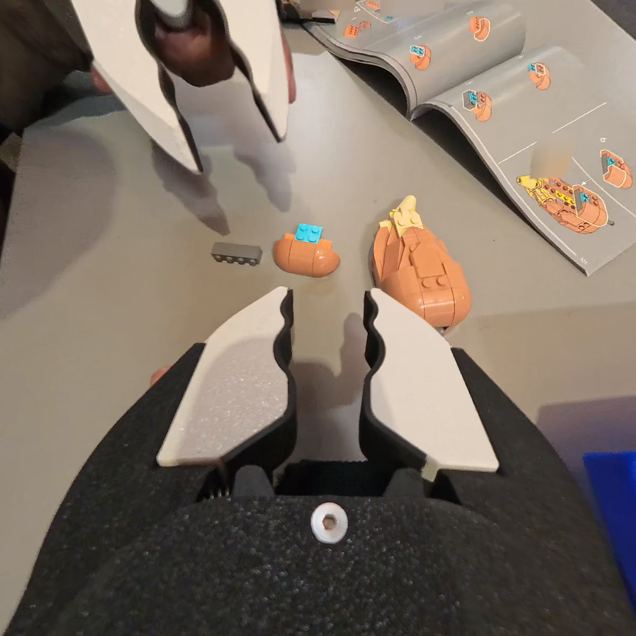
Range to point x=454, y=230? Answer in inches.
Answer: 8.2
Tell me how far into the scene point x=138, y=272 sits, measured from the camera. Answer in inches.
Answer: 8.4
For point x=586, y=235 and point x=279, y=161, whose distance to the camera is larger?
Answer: point x=279, y=161
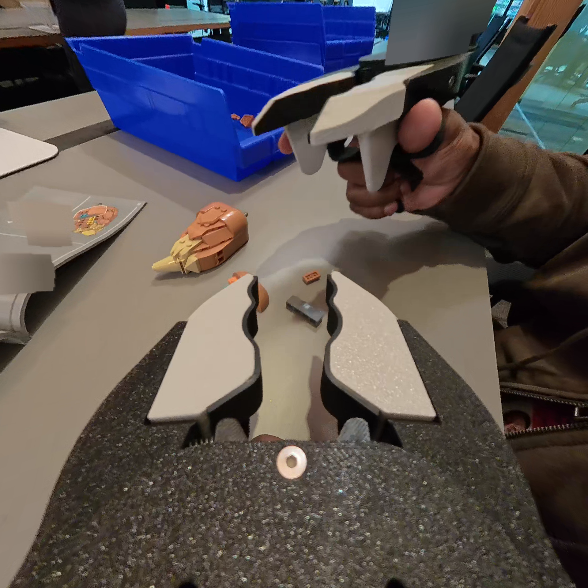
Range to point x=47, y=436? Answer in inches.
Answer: 5.6
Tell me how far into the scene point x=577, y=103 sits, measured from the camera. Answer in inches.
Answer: 132.9
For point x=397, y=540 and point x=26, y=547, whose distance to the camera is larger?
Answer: point x=26, y=547
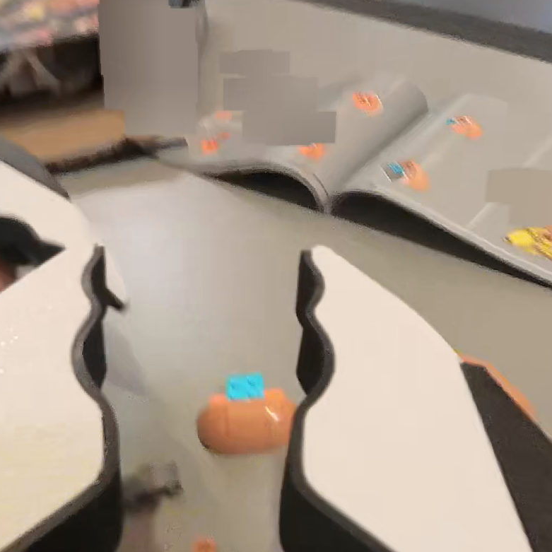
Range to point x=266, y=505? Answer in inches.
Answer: 8.6
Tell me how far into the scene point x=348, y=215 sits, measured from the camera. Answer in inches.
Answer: 14.0
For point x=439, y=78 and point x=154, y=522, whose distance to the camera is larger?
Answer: point x=439, y=78
